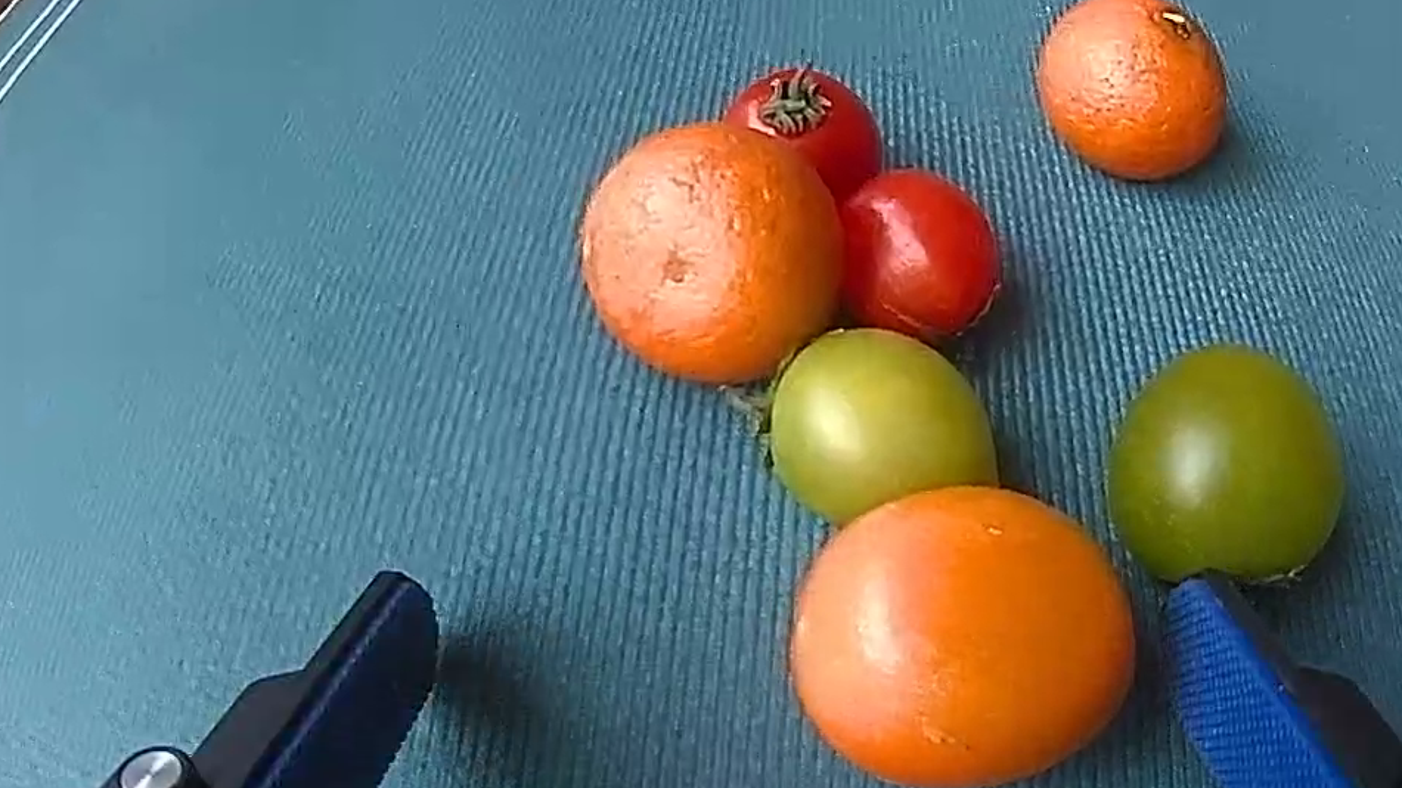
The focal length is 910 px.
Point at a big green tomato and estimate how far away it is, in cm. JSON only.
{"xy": [871, 416], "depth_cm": 11.6}
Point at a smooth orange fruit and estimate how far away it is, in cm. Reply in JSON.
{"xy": [961, 623], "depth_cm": 9.2}
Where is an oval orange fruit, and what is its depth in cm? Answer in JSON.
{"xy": [1134, 83], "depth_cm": 15.6}
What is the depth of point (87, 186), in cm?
17.3
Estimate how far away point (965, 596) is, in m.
0.093
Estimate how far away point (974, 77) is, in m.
0.195
